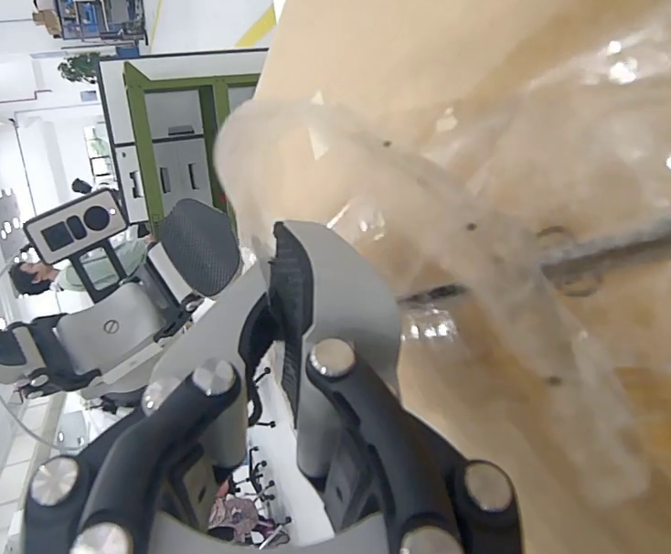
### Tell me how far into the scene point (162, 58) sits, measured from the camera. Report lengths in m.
approximately 1.700 m

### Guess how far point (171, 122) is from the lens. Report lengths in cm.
approximately 178.2 cm

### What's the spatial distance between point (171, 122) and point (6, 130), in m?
approximately 5.919 m

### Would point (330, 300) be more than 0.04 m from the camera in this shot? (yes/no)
yes

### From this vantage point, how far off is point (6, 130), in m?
approximately 5.712 m

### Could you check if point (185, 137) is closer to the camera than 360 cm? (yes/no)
yes

